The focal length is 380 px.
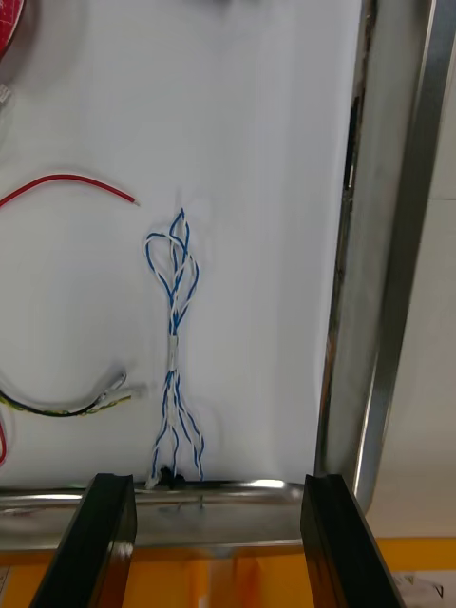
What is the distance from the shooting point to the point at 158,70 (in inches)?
5.71

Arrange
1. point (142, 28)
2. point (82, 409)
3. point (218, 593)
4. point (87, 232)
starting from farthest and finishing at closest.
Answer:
point (218, 593)
point (82, 409)
point (87, 232)
point (142, 28)

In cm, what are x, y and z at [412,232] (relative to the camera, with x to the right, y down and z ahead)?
(7.4, -2.7, 14.2)

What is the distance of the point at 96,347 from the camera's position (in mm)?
185

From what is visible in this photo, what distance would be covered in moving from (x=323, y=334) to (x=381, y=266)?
0.050 m

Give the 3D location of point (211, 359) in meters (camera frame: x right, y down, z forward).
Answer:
(-0.004, 0.028, 0.190)

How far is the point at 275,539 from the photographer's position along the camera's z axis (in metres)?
0.198

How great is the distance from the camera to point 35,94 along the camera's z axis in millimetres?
146

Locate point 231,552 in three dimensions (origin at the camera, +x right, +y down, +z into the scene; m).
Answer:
(0.006, 0.132, 0.197)

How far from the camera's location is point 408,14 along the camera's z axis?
12.6 centimetres

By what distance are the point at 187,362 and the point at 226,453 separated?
2.45 inches

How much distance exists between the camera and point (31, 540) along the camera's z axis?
19.7cm

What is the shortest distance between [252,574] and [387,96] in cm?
27.1

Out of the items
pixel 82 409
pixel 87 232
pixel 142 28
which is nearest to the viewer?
pixel 142 28

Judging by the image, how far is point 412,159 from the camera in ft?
0.437

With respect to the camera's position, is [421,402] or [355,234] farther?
[421,402]

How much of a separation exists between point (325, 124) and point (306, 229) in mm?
44

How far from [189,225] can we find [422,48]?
0.340 ft

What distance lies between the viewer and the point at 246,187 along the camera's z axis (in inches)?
6.37

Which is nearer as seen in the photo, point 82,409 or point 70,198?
point 70,198

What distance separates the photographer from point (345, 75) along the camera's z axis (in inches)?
5.86

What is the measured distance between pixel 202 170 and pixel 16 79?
0.261ft

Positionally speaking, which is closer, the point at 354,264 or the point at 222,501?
the point at 354,264
